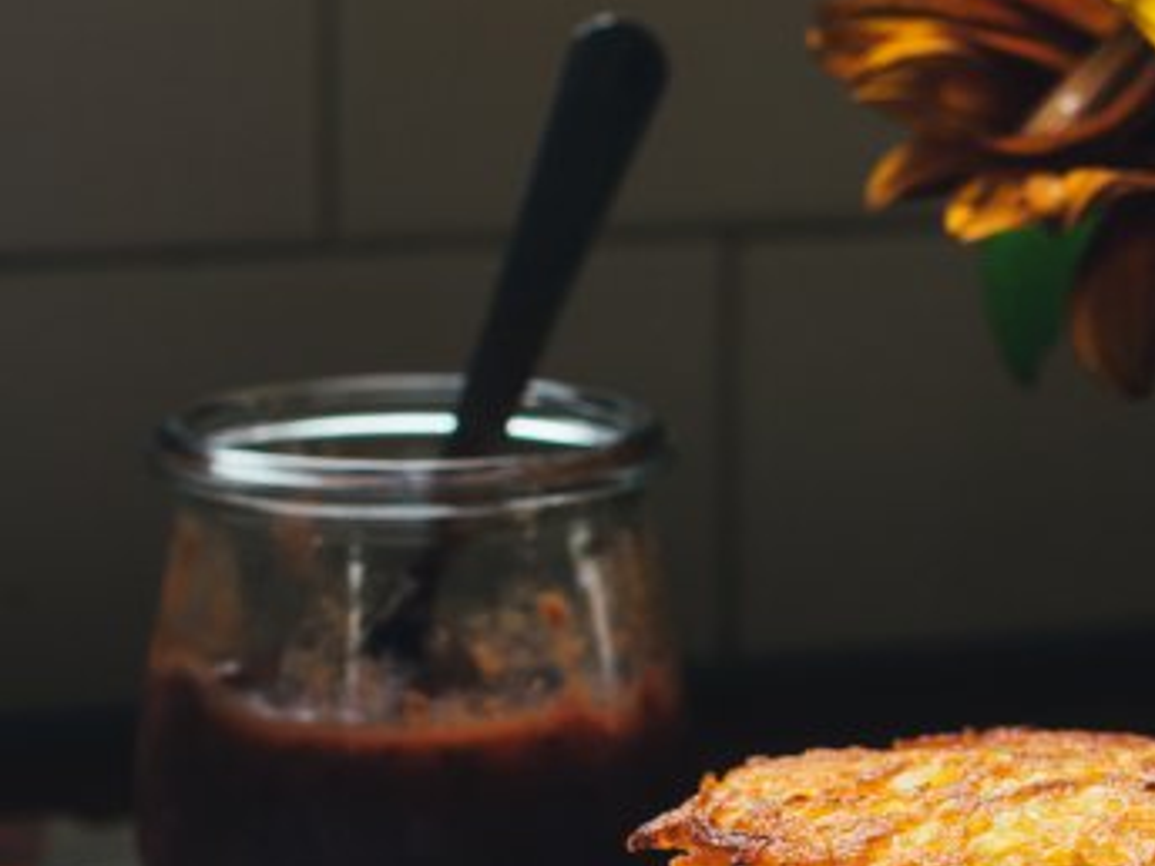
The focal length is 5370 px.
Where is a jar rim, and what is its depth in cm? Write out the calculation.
Pixel: (414, 421)
Edge pixels: (152, 448), (663, 448)
Size in pixels = 663 - 152 = 511 px
True size ≈ 7.2 cm
Distance = focal length · true size / size in pixels = 5370 · 7.2 / 511 = 75.7 cm
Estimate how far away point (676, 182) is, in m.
0.927
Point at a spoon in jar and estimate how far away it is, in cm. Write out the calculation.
Pixel: (538, 270)
Edge pixels: (391, 652), (632, 21)
Size in pixels = √((632 - 391)² + (652 - 21)²) = 675 px
True size ≈ 9.3 cm
Distance = focal length · true size / size in pixels = 5370 · 9.3 / 675 = 74.0 cm
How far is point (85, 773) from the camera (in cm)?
88.2
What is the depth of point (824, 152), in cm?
93.9
